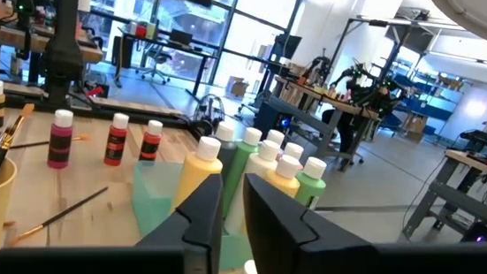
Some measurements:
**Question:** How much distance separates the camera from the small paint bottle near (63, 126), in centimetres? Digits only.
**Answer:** 47.0

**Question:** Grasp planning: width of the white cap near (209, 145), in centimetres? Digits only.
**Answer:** 2.6

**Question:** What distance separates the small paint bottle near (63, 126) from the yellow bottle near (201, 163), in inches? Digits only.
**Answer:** 10.4

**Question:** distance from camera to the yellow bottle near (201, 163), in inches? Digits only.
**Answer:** 14.0

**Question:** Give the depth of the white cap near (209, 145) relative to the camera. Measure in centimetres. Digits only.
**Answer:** 35.4

